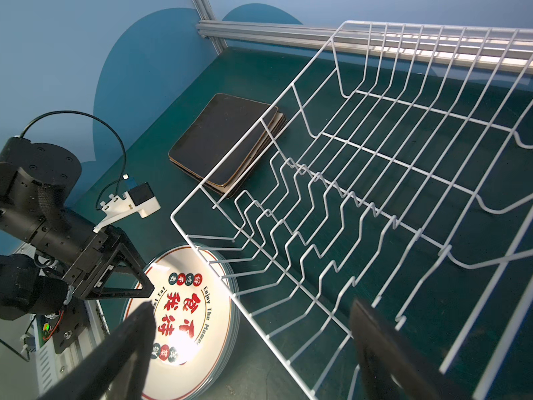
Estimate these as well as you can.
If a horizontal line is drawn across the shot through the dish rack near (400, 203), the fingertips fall below it.
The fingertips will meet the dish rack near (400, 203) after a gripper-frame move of 215 mm right, 72 mm down and 213 mm forward.
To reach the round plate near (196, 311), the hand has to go left.
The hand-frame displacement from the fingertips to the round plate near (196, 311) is 83 mm left, 237 mm down and 174 mm forward.
